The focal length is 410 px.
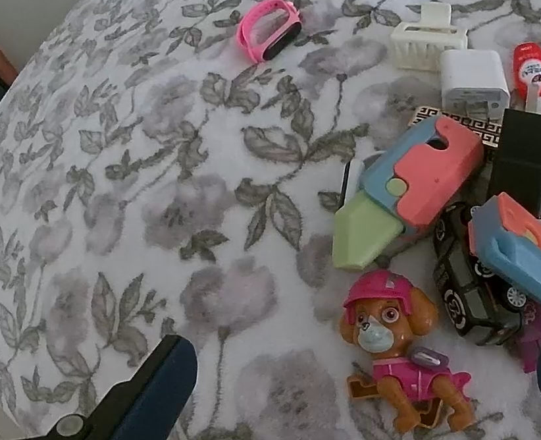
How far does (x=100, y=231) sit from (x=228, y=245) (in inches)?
5.02

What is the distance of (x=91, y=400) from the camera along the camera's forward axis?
0.817ft

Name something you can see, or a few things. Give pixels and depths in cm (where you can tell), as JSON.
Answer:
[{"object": "black charger", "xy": [524, 160], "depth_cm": 15.9}, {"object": "blanket", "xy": [116, 180], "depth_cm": 33.2}, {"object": "black toy car", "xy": [465, 298], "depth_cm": 15.8}, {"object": "white charger", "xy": [475, 78], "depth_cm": 20.9}, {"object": "pink watch band", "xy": [268, 28]}, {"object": "cream hair clip", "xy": [426, 38], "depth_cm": 23.8}]

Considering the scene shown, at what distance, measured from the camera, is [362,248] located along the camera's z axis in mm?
179

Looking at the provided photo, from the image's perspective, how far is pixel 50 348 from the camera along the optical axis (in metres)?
0.286

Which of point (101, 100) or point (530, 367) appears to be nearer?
point (530, 367)

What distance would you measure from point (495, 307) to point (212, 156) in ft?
0.716

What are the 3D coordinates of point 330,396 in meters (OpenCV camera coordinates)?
(0.028, 0.090, 0.191)

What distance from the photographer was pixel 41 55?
0.602 metres

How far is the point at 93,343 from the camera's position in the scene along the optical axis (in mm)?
268

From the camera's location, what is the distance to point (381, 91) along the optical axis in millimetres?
266

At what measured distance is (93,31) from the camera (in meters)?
0.535

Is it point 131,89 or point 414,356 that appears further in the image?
point 131,89

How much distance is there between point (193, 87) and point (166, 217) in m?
0.128

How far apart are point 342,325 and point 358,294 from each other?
2.5cm

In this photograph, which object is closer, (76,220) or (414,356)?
(414,356)

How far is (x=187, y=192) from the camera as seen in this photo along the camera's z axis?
0.291 meters

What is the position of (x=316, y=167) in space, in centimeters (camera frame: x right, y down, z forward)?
(2.9, -3.3, 25.6)
